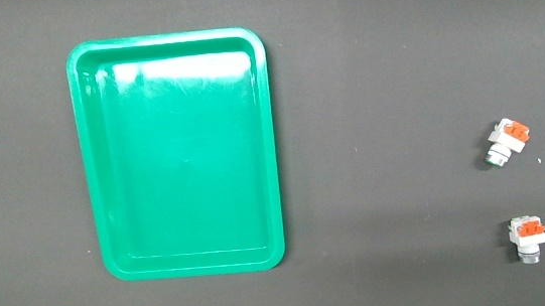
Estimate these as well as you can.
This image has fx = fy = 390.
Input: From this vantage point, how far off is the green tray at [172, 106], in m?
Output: 0.546 metres
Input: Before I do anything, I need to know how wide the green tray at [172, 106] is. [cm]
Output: 26.4 centimetres
